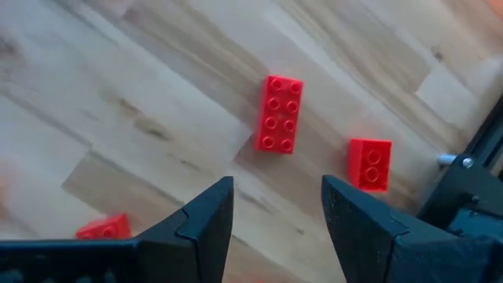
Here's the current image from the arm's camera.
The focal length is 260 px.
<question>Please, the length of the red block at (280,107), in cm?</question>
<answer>6 cm</answer>
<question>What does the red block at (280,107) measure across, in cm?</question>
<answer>3 cm</answer>
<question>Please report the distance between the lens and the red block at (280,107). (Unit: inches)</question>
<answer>9 in</answer>
